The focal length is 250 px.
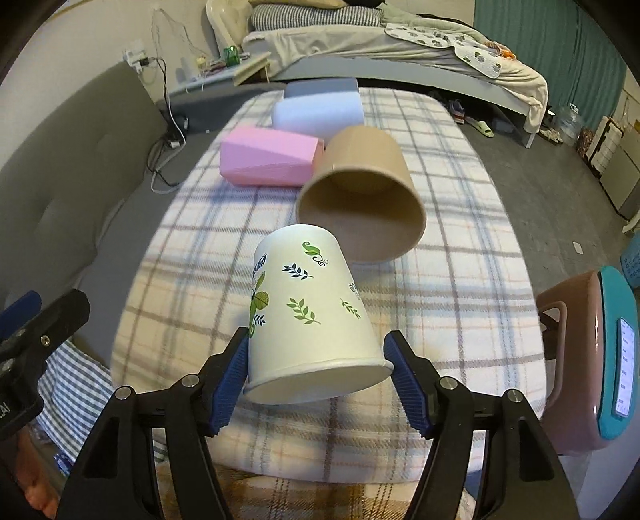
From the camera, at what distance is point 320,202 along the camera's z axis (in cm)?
18.4

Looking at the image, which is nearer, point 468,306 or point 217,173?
point 468,306

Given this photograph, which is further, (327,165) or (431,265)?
(431,265)

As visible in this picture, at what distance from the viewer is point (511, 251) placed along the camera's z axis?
0.188 metres

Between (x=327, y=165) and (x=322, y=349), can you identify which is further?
(x=327, y=165)

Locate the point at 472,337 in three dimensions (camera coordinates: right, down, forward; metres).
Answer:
(0.115, 0.052, 0.155)

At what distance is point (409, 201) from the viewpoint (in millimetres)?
156

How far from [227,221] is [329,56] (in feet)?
4.598

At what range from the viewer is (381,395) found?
14.3cm

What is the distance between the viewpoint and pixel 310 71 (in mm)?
1117

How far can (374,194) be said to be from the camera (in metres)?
0.204

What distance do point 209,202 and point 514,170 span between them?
1.529 metres

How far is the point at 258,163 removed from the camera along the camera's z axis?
214mm

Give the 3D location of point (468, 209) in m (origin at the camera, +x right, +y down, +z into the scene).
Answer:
(0.154, -0.061, 0.217)

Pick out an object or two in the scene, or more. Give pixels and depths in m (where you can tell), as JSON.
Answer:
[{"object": "white cup", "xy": [320, 113], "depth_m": 0.229}, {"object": "phone", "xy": [624, 370]}, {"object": "plaid blanket", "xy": [459, 224], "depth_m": 0.208}, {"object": "brown paper cup", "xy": [364, 191], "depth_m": 0.206}, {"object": "pink cup", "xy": [272, 160], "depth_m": 0.210}, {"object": "grey cup", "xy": [320, 86], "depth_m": 0.264}]

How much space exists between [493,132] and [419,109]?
1.523 metres

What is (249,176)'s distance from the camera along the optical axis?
0.226 metres

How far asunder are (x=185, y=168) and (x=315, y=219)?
0.672m
